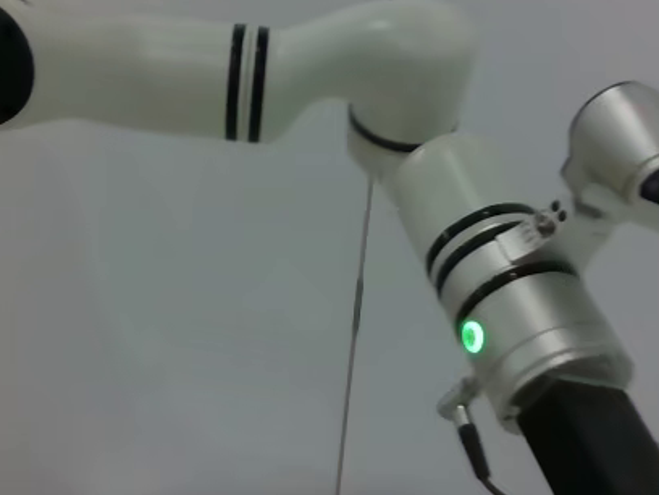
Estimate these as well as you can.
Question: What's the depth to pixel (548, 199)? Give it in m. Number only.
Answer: 0.813

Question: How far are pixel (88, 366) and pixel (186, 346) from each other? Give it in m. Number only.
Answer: 0.077

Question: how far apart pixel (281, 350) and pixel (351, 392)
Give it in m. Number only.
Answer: 0.069

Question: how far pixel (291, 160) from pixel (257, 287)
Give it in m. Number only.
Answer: 0.104

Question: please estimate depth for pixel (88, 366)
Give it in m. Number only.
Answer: 0.746

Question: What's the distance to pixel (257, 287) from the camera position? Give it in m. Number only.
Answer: 0.777

